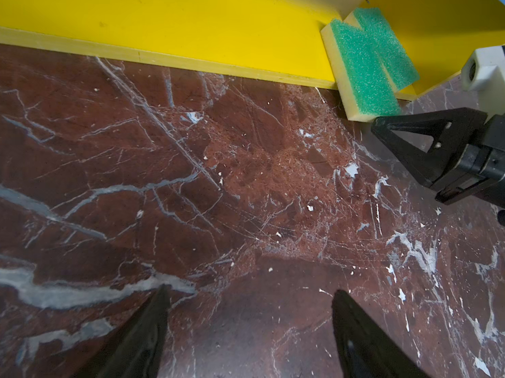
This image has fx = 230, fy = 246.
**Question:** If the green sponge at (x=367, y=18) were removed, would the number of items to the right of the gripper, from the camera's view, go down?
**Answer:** Yes

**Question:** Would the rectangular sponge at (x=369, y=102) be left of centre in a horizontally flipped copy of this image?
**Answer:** Yes

